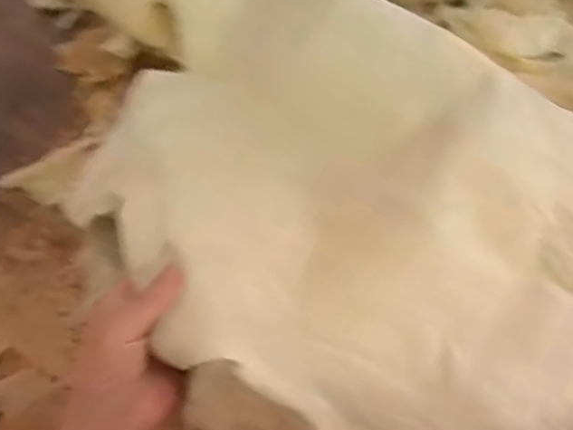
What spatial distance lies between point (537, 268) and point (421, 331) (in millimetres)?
111

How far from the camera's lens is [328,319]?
0.46 metres

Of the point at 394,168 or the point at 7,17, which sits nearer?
the point at 394,168

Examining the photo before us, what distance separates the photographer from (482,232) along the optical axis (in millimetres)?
475

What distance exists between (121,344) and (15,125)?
0.33 m

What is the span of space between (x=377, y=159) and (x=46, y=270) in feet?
1.00

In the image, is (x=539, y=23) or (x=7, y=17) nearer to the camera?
(x=539, y=23)

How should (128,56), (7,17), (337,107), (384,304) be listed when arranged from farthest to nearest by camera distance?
1. (7,17)
2. (128,56)
3. (337,107)
4. (384,304)

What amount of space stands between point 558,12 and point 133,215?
44.2cm

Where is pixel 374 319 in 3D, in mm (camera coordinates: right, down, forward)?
(71, 83, 465)

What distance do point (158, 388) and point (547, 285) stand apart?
305 millimetres

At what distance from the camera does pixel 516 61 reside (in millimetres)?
567

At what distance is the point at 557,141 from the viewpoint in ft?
1.58

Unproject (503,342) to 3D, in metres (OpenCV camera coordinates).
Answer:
(0.173, 0.102, 0.447)

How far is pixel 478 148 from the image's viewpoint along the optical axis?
481 millimetres

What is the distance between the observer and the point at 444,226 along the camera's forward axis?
0.48m

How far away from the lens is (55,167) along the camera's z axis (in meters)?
0.58

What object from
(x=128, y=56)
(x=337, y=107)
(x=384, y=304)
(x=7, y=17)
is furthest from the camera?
(x=7, y=17)

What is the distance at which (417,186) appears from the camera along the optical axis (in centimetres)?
48.7

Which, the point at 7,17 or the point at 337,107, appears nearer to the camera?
the point at 337,107

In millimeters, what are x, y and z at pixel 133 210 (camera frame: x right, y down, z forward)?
(-108, -1, 474)

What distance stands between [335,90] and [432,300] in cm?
19.5

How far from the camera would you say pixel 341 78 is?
1.705ft
